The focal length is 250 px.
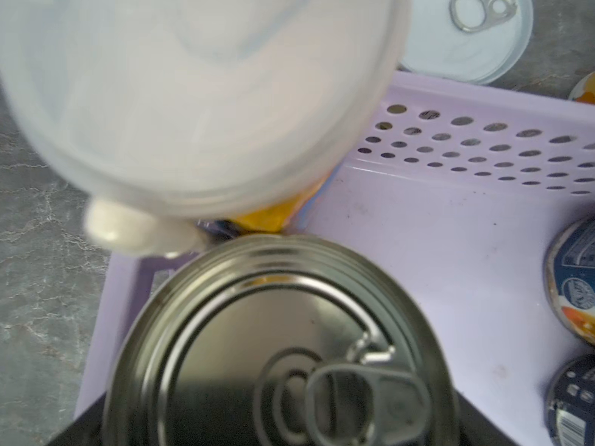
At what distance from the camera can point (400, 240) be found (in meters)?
0.182

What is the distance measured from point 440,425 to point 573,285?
0.177 metres

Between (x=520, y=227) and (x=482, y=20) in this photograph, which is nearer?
(x=482, y=20)

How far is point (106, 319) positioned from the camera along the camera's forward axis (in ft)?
0.290

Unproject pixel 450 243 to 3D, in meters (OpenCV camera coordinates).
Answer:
(0.103, 0.013, 0.184)

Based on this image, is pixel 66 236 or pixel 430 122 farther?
pixel 66 236

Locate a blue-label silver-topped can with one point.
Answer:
(282, 342)

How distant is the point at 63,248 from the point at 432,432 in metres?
0.230

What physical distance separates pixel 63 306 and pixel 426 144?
25.9cm

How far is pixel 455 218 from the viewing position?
185 mm

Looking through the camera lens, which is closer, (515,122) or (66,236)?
(515,122)

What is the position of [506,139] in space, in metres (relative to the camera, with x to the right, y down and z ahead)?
(0.105, -0.040, 0.139)

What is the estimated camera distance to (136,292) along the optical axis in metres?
0.094

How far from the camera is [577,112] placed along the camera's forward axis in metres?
0.120

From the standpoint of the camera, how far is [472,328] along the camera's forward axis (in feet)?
0.594

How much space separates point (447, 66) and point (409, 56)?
1.9cm

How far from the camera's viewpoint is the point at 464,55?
0.442ft

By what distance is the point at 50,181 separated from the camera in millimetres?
174
